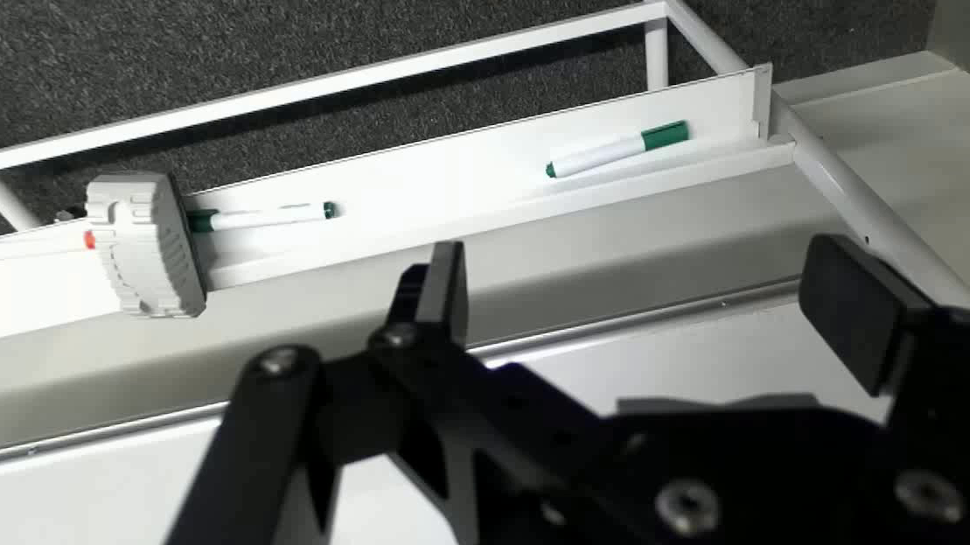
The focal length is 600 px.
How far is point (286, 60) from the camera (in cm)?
113.9
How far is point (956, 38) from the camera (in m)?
1.22
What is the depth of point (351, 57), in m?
1.15
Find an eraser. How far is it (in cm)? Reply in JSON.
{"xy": [147, 244], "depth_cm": 57.4}
